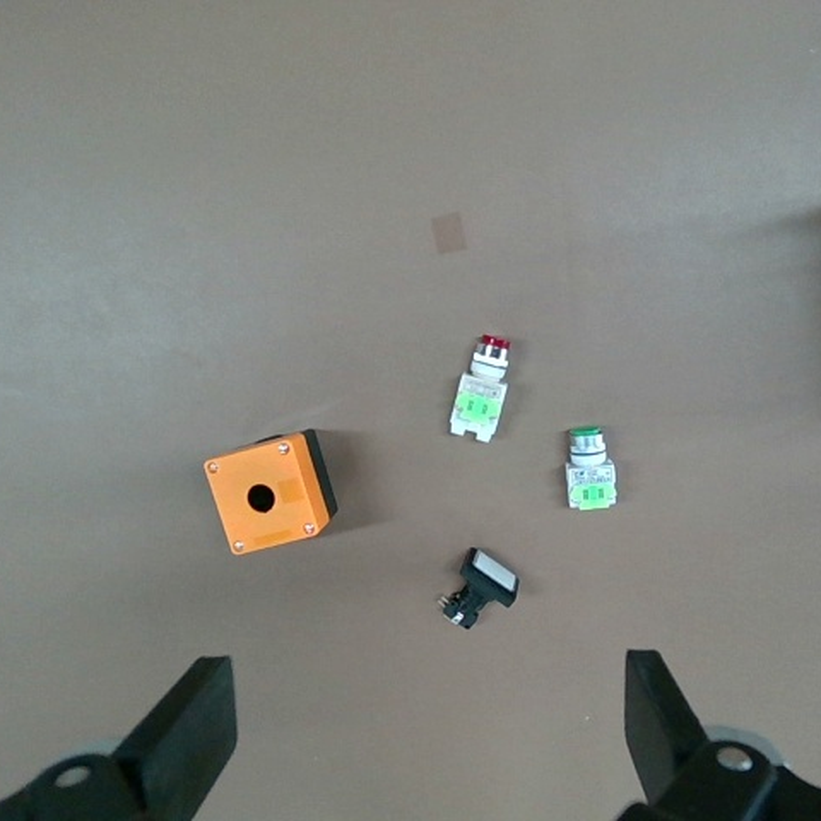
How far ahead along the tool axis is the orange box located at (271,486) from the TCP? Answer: 13.2in
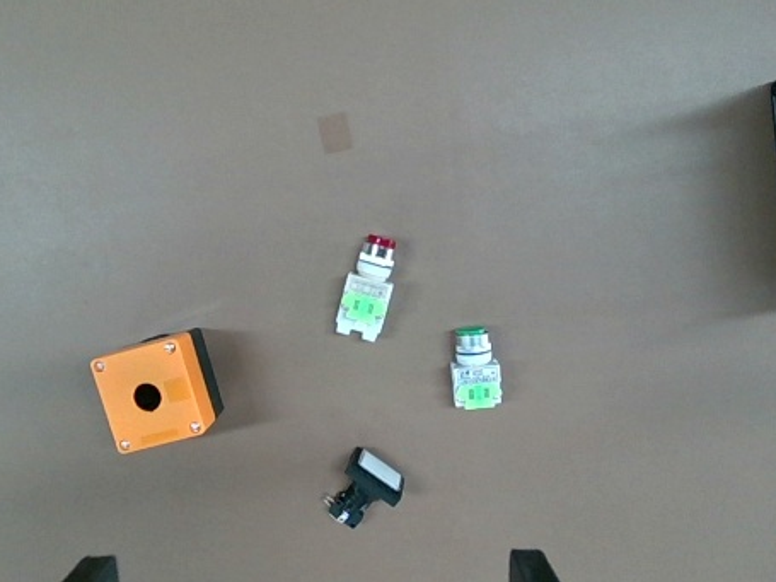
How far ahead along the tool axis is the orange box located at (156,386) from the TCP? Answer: 13.8in
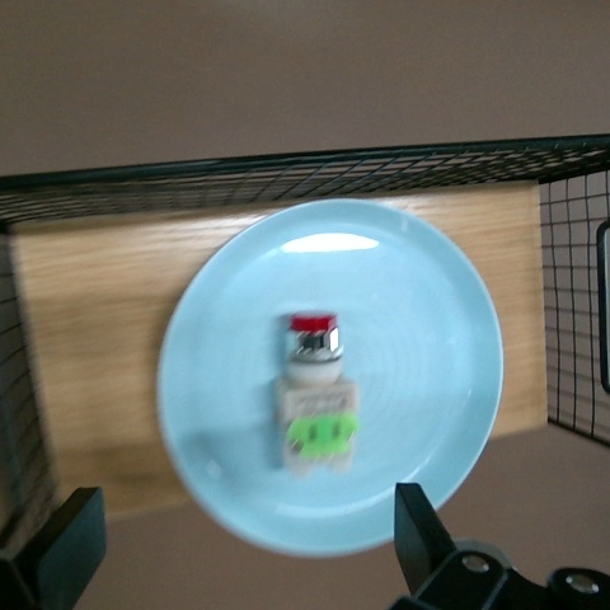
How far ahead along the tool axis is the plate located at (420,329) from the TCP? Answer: 5.2in
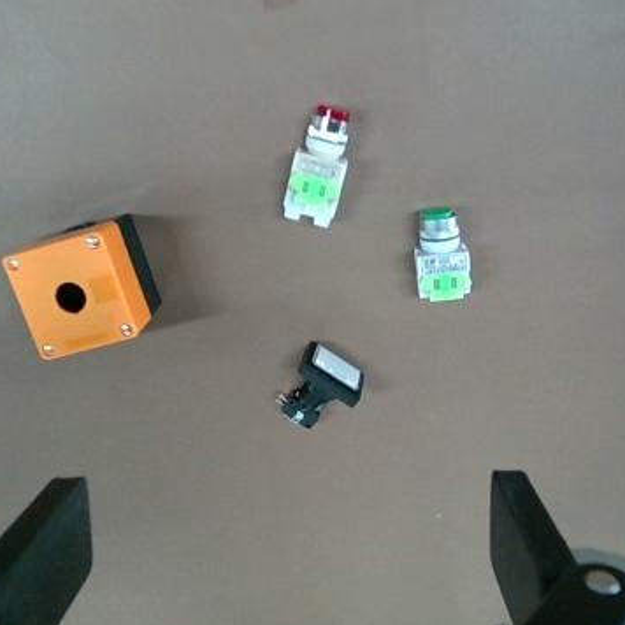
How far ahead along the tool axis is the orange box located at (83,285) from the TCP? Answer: 11.4in
